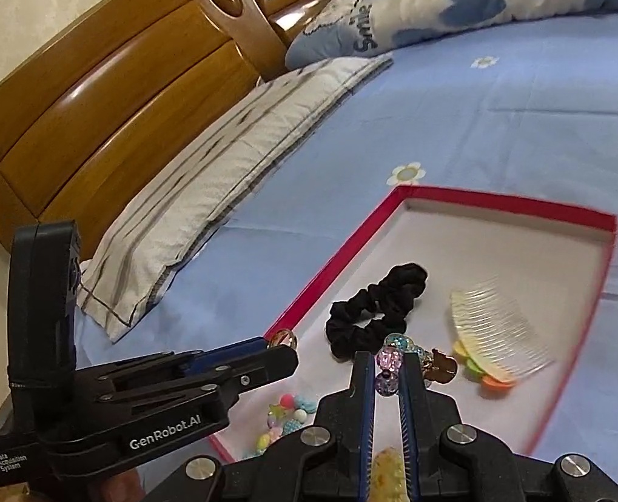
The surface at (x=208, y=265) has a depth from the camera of 50.3 cm.
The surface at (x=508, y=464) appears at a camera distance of 6.1 cm.
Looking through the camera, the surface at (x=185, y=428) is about 13.3 cm away.
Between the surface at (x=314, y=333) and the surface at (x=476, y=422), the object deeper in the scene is the surface at (x=314, y=333).
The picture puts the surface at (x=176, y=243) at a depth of 54.6 cm.
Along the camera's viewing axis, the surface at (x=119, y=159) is 82.4 cm out.
